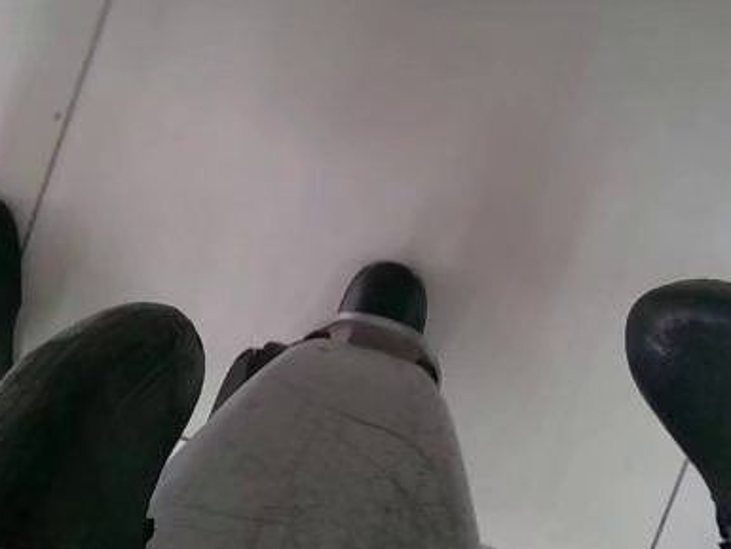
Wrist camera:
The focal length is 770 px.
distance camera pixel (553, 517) Around 63.8 centimetres.
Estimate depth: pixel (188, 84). It's 62.0 centimetres away.
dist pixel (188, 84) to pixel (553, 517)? It comes to 45.9 centimetres.
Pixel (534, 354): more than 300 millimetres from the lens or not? yes
